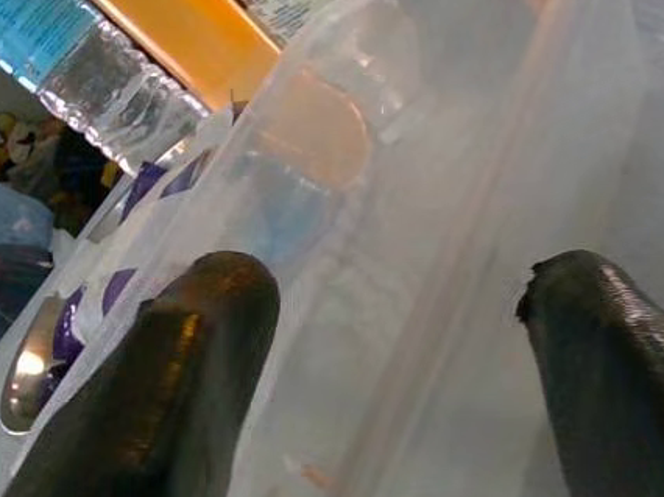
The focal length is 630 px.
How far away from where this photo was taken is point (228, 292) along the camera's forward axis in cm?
8.6

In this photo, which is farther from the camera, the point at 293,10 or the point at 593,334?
the point at 293,10

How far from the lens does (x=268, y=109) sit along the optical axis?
8.10 inches

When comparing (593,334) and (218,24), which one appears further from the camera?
(218,24)

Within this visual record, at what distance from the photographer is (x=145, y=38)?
0.32 m

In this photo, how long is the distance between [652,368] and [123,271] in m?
0.22

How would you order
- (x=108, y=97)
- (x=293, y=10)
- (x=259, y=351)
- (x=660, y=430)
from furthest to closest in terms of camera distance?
(x=108, y=97) → (x=293, y=10) → (x=259, y=351) → (x=660, y=430)

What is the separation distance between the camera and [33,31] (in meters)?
0.34

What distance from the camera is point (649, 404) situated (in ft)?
0.21

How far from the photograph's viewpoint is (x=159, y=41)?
314mm

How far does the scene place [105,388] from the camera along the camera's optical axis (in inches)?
2.55

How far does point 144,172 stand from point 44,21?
10.8 cm

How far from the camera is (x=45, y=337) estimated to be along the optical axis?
0.29 m

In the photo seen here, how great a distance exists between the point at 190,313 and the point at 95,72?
31.7cm

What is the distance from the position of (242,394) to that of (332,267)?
0.13 metres

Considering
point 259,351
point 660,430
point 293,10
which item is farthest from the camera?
point 293,10

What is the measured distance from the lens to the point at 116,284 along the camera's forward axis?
253 mm

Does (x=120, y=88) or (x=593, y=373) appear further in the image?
(x=120, y=88)

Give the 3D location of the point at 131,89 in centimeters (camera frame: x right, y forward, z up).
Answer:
(-11.3, 35.9, 8.9)

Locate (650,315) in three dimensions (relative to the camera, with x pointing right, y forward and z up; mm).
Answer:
(37, 73, -8)

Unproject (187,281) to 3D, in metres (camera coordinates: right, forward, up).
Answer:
(-0.020, 0.087, -0.004)

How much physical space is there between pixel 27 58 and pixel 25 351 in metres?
0.15

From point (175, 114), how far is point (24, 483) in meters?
0.33
